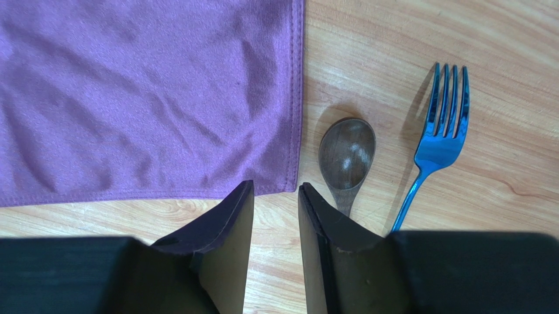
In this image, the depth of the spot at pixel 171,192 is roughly 19.1 cm.
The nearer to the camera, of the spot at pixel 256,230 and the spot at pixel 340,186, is the spot at pixel 340,186.
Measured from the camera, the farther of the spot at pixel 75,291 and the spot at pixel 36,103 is the spot at pixel 36,103.
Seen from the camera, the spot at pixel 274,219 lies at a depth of 19.9 cm.
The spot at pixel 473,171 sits 17.8 cm from the camera.
